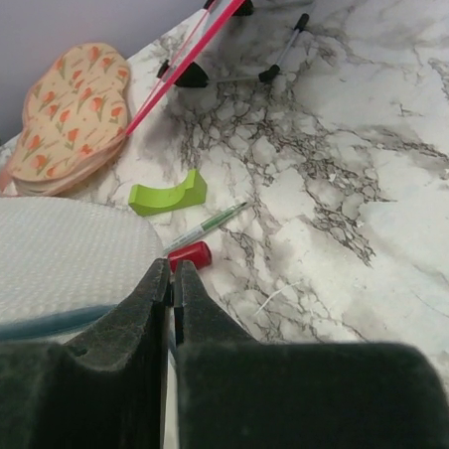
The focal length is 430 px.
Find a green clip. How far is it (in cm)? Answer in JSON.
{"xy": [166, 194], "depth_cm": 44.2}
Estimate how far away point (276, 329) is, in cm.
30.7
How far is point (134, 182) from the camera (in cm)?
49.4
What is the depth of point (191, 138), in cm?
49.3
